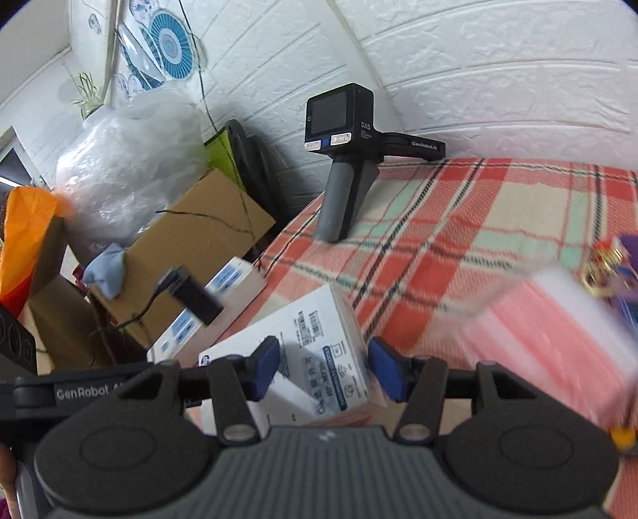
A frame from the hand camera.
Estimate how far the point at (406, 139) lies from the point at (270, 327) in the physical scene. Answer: 10.6 inches
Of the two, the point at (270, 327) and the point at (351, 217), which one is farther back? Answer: the point at (351, 217)
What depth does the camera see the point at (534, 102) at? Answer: 9.0 inches
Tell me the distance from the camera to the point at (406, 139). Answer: 12.2 inches
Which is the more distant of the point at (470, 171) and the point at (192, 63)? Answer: the point at (192, 63)
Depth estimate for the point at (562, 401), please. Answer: 3.8 inches
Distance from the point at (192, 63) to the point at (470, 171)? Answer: 25.8 inches
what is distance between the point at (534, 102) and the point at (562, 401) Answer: 12.3 inches
